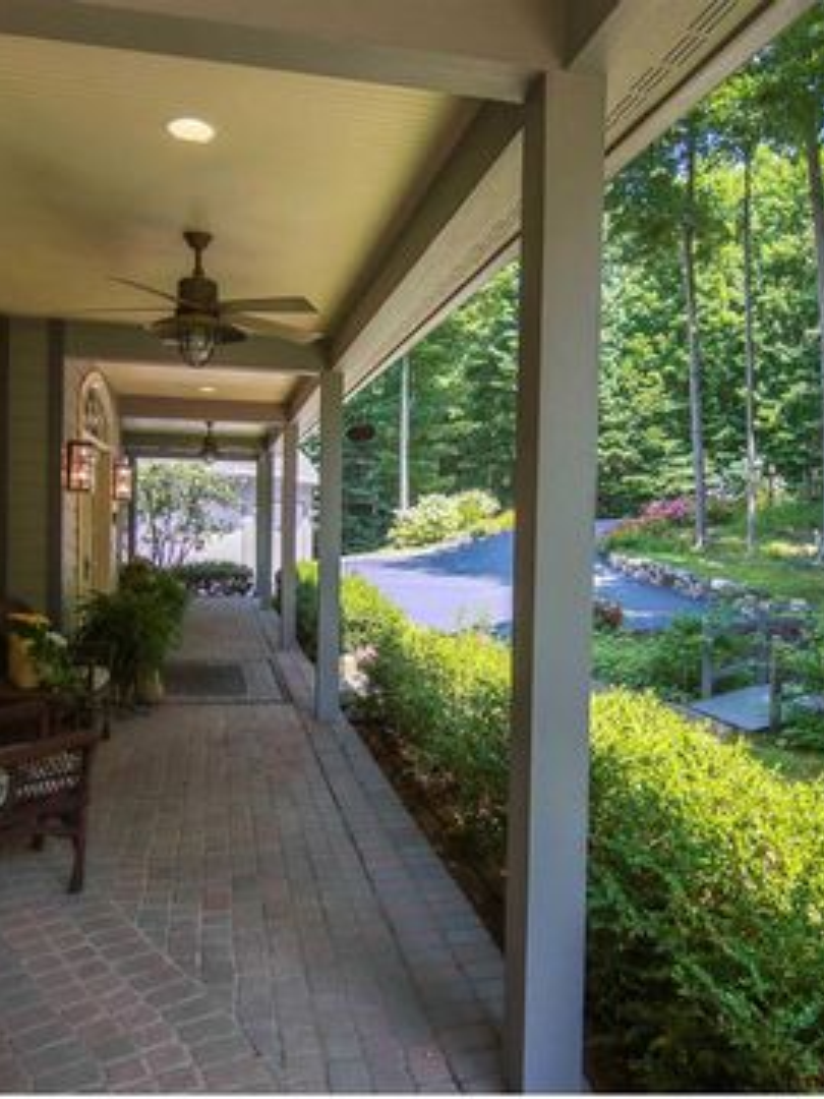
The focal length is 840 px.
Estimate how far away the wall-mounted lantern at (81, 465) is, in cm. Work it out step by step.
Edge pixels: (81, 439), (77, 492)
True size ≈ 39.1 cm
Size in pixels = √((81 − 77)² + (492 − 439)²) = 53 px
Distance from the camera = focal length × true size ÷ size in pixels = 840 × 39.1 ÷ 53 = 619.7 cm
